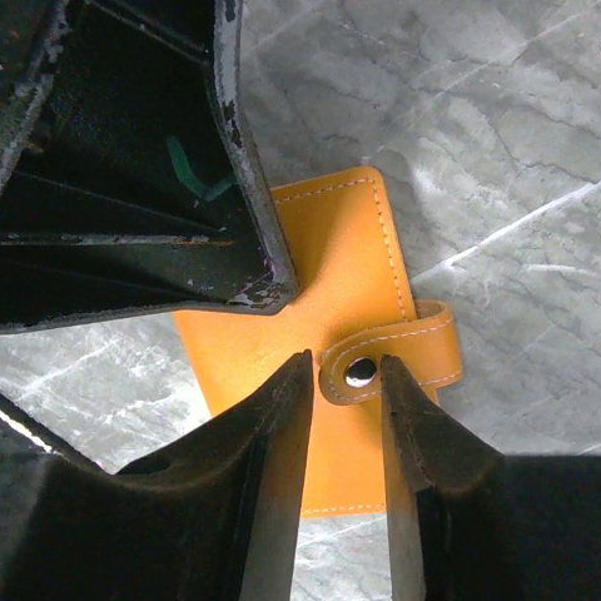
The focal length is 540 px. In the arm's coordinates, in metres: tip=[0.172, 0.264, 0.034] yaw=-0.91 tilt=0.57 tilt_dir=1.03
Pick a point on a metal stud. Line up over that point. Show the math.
Metal stud: pixel (361, 372)
Spot straight below the gripper: (346, 363)
Gap right in the image ≈ 0.004 m
Gap up in the image ≈ -0.003 m
Image right, in the arm's axes = (cos(yaw), sin(yaw)) = (cos(-0.91), sin(-0.91)) = (0.614, -0.790)
Image up, in the arm's axes = (-sin(yaw), cos(yaw)) = (0.790, 0.614)
Move = gap right · image right + gap up · image up = 0.004 · (0.614, -0.790) + (-0.003) · (0.790, 0.614) = (0.000, -0.005) m
Goal = tip + move = (0.172, 0.264) + (0.000, -0.005) = (0.172, 0.259) m
Distance to move = √(0.000² + (-0.005)²) = 0.005 m
Lined up before the move (within 0.02 m)? 0.005 < 0.02, so yes
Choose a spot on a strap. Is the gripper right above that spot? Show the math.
Strap: pixel (420, 341)
Spot straight below the gripper: (346, 363)
Gap right in the image ≈ 0.020 m
Gap up in the image ≈ 0.006 m
Image right, in the arm's axes = (cos(yaw), sin(yaw)) = (cos(-0.91), sin(-0.91)) = (0.614, -0.790)
Image up, in the arm's axes = (-sin(yaw), cos(yaw)) = (0.790, 0.614)
Move = gap right · image right + gap up · image up = 0.020 · (0.614, -0.790) + 0.006 · (0.790, 0.614) = (0.017, -0.012) m
Goal = tip + move = (0.172, 0.264) + (0.017, -0.012) = (0.189, 0.252) m
Distance to move = √(0.017² + (-0.012)²) = 0.021 m
Lined up (within 0.02 m)? 0.021 ≥ 0.02, so no
